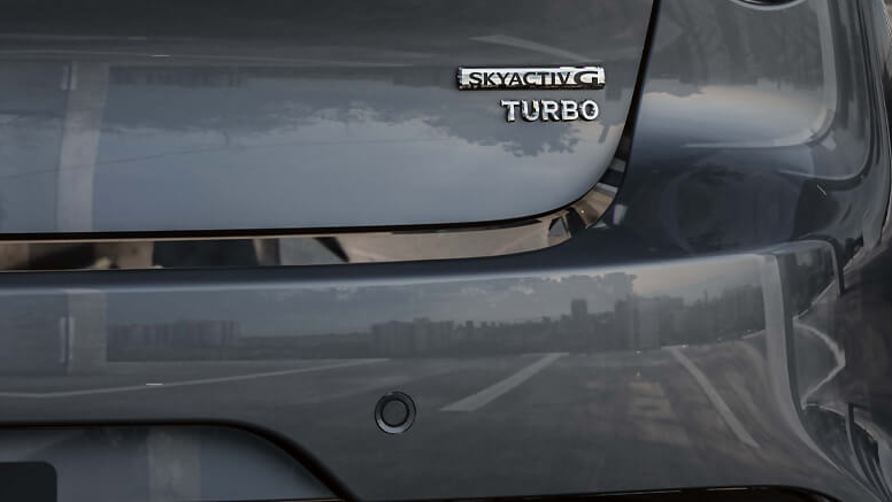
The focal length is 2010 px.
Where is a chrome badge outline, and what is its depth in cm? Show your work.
Location: (532, 77)
Edge pixels: (458, 78), (605, 77)
Size in pixels = sqrt((605 - 458)^2 + (78 - 77)^2) = 147 px
Real size: about 11.6 cm
Distance from the camera = focal length * real size / size in pixels = 2010 * 11.6 / 147 = 158.6 cm
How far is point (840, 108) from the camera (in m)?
1.63
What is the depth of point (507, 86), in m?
1.57
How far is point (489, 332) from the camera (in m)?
1.55
